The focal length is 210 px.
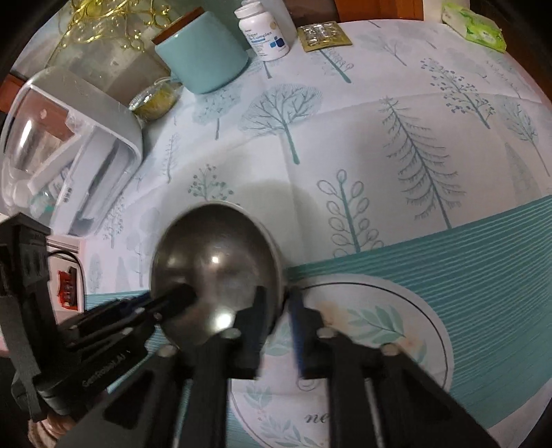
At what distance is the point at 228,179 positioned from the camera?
7.99 inches

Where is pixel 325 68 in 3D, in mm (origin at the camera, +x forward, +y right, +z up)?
(193, 60, 207)

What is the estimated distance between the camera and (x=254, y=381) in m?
0.153

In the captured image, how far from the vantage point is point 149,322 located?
0.108m

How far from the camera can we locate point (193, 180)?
8.76 inches

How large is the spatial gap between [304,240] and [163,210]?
18.0cm

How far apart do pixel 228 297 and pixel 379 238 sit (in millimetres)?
120

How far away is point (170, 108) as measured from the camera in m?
0.294

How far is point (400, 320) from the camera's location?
125 millimetres

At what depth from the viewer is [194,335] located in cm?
14.0

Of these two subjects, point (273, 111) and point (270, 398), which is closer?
point (270, 398)

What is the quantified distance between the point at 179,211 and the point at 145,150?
18.4cm

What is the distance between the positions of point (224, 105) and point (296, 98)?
103 millimetres

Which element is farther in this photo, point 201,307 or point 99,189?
point 99,189

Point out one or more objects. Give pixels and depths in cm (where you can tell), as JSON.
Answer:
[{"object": "white pill bottle", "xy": [263, 33]}, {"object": "round floral plate", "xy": [407, 331], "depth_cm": 12.1}, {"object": "teal canister", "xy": [204, 58]}, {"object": "clear-lidded white container", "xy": [69, 148]}]

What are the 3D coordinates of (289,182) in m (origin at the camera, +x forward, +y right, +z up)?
(0.178, 0.011, 0.047)

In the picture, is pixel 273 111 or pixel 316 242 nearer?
pixel 316 242

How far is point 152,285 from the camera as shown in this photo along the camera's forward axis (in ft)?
0.473
